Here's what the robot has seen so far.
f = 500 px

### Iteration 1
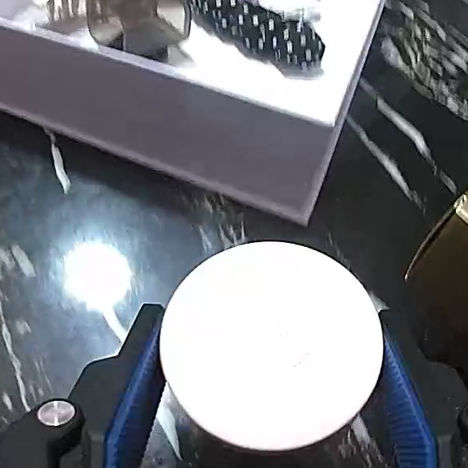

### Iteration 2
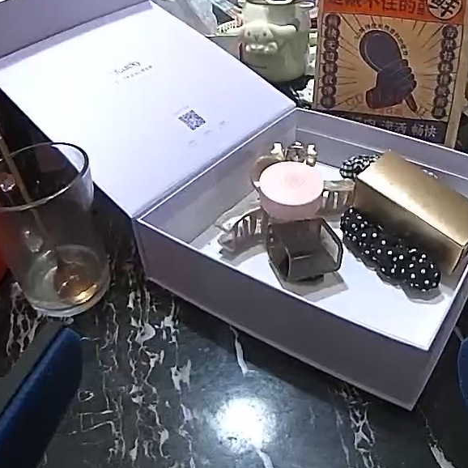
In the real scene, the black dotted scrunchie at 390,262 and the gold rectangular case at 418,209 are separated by 0.045 m, point to point.
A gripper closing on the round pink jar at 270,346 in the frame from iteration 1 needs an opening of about 0.049 m.
